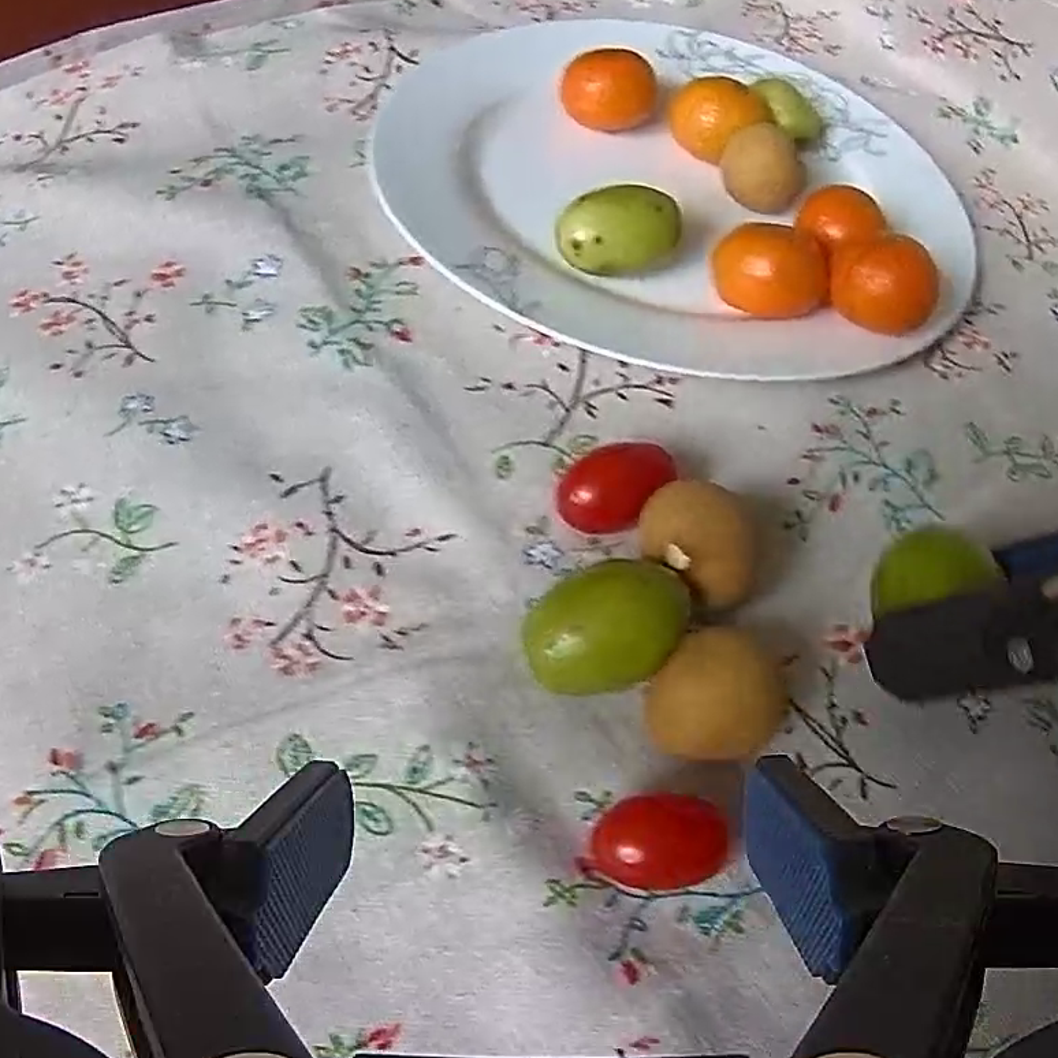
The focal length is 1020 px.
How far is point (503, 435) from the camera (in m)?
0.259
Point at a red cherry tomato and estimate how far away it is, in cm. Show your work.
Pixel: (659, 841)
Endpoints: (653, 893), (664, 792)
Size in pixels = √((664 − 653)² + (893 − 792)²) = 102 px
Real size ≈ 1.9 cm
Depth = focal length × real size / size in pixels = 1020 × 1.9 / 102 = 19.0 cm
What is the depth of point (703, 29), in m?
0.407
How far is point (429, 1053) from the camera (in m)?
0.168
